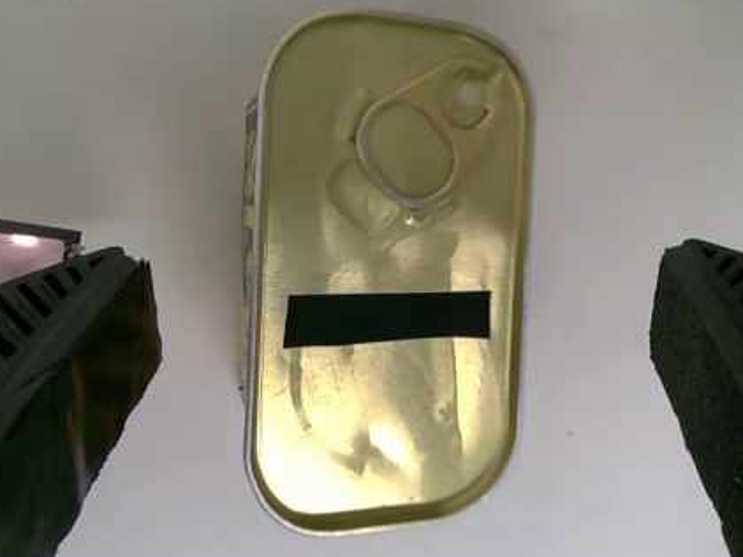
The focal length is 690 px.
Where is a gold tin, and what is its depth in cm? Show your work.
Position in the image: (388, 118)
Endpoints: (386, 16), (386, 524)
Apparent size = 524 - 16 = 508 px
True size: about 9.7 cm
Depth = focal length * true size / apparent size = 690 * 9.7 / 508 = 13.2 cm
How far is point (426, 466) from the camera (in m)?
0.14
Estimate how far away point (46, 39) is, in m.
0.15
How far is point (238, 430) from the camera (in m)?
0.17
